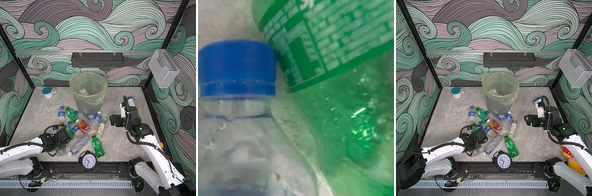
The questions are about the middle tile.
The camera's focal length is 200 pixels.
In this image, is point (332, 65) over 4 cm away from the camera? Yes
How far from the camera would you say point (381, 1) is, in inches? Maybe 2.6 in.
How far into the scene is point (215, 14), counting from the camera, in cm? Approximately 11.2 cm.
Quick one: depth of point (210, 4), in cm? 11.1 cm or so.
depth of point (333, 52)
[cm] 6.9 cm, roughly.
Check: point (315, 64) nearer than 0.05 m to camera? No
